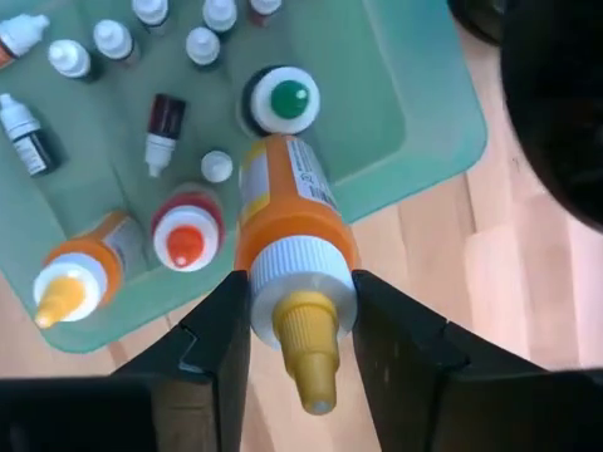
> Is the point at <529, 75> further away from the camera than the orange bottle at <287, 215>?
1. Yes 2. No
1
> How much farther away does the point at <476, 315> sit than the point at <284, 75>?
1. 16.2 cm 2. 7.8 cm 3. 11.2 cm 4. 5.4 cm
1
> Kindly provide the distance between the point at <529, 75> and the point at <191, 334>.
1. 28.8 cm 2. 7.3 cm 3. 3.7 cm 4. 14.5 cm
4
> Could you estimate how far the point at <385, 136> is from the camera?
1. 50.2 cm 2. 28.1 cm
2
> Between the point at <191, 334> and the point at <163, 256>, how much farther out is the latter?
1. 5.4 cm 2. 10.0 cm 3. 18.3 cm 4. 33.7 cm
2
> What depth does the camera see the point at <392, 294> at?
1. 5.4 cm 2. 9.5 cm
2
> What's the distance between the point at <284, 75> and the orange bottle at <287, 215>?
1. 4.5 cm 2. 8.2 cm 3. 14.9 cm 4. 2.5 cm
2
